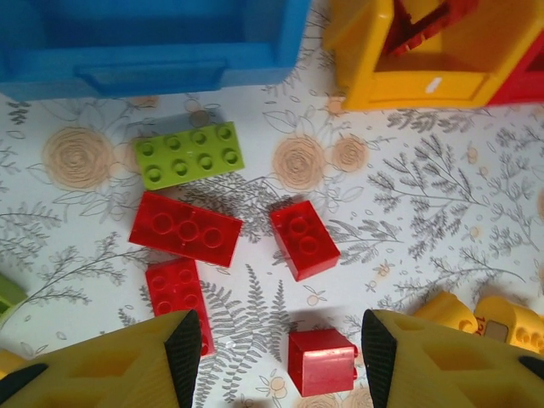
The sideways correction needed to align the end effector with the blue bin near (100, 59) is 3.4 in to the left.
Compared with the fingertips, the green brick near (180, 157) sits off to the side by 2.4 in to the left.
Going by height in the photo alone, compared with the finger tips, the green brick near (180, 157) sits higher.
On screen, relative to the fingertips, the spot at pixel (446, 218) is higher.
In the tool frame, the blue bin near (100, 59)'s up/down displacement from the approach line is 2.6 in up.
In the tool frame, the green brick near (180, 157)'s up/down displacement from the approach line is 0.3 in up.
